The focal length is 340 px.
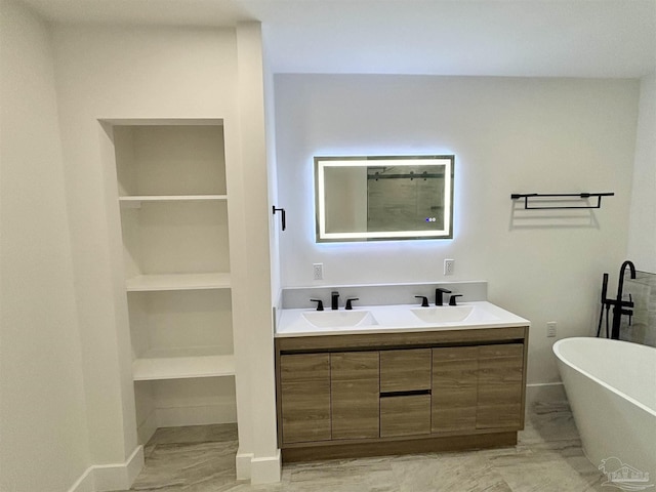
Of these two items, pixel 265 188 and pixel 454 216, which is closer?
pixel 265 188

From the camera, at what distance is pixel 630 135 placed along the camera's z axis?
2666mm

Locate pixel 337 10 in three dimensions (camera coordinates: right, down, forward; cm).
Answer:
(5, -114, 165)

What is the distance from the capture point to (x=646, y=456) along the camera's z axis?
5.63ft

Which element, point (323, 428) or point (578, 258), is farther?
point (578, 258)

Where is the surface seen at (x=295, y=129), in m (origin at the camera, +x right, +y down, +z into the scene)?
(-0.24, -0.85, 2.49)

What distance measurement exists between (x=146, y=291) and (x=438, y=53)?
7.96 feet

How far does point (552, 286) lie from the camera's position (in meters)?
2.75

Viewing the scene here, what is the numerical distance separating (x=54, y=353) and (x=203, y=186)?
4.10 ft

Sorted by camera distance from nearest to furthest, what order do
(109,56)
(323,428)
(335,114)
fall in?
(109,56)
(323,428)
(335,114)

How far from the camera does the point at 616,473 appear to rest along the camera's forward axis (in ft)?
6.33

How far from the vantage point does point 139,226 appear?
2.30 m

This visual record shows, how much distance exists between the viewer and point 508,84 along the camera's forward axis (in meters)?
2.57

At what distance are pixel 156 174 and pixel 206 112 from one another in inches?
27.8

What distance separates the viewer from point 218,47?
183cm

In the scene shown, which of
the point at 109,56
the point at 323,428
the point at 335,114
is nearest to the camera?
the point at 109,56

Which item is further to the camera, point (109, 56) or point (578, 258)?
point (578, 258)

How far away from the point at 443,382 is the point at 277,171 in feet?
6.01

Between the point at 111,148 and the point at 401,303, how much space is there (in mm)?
2177

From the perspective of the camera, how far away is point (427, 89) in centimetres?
253

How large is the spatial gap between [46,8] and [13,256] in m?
1.20

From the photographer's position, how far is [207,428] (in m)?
2.51

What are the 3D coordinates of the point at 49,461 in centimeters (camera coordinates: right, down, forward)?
(-137, 107, 168)
